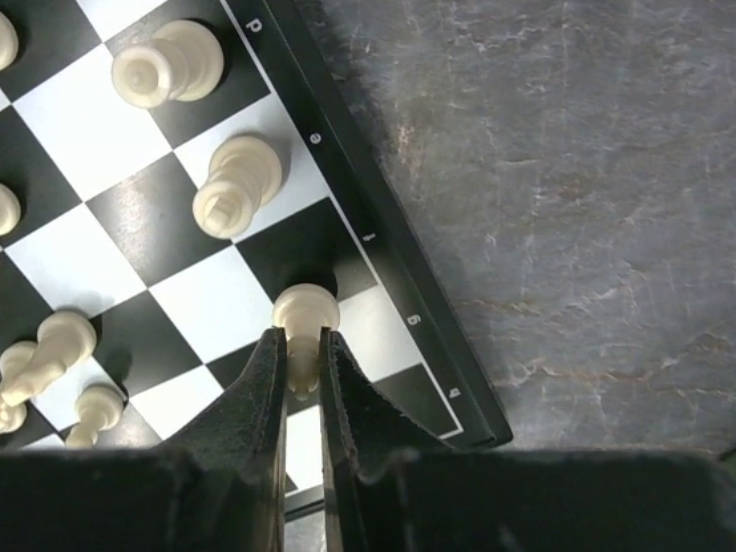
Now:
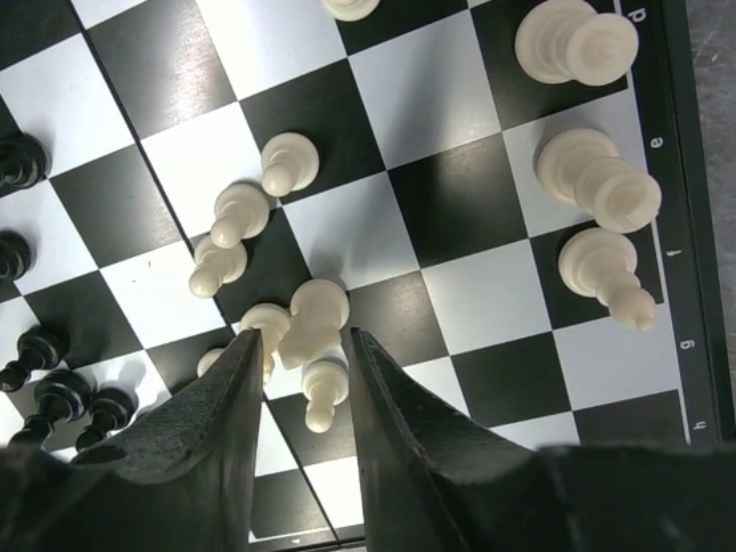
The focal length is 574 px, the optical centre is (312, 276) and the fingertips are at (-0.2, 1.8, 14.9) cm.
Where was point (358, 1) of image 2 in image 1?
out of view
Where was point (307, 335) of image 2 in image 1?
[41, 369]
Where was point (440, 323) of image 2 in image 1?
[184, 335]
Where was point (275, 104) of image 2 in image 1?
out of view
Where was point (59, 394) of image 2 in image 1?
out of view
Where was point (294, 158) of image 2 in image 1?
out of view
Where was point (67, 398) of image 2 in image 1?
out of view
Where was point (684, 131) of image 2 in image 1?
[337, 123]
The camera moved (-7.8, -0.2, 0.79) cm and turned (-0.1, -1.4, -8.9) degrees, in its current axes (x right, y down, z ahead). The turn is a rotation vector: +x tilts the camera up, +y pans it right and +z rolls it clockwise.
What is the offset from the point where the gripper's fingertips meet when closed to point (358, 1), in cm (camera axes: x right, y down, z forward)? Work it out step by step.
Same point in image 1: out of view, so can't triangulate
Depth ≈ 13.2 cm
Right of the camera = (x - centre x) * depth / focal length = (358 - 312) * 13.2 / 574 = 1.1 cm
Down from the camera = (y - centre y) * depth / focal length = (1 - 276) * 13.2 / 574 = -6.3 cm
Offset = (right, down, depth) - fingertips = (1.1, -6.3, 13.2) - (-0.2, 1.8, 14.9) = (1.3, -8.1, -1.7) cm
Between the fingers? no
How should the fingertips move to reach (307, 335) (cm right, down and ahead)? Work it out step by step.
Same point in image 1: (41, 369)
Lens distortion: small
Corrected for the turn = (41, 369) rotated by (0.1, 1.4, 8.9) degrees = (47, 325)
Shift in x = 47 - 307 = -260 px
Pixels from centre = 47 - 312 = -265 px
Depth = (focal length * move right - pixels from centre * move ahead) / shift = (574 * (-7.8) - (-265) * 0.79) / (-260) = (-4477.2 - (-209.35)) / (-260) = -4267.85 / (-260) = 16.4 cm
Right of the camera = (x - centre x) * depth / focal length = (307 - 312) * 16.4 / 574 = -0.1 cm
Down from the camera = (y - centre y) * depth / focal length = (335 - 276) * 16.4 / 574 = 1.7 cm
Offset = (right, down, depth) - fingertips = (-0.1, 1.7, 16.4) - (-0.2, 1.8, 14.9) = (0.1, -0.1, 1.5) cm
Between the fingers? maybe
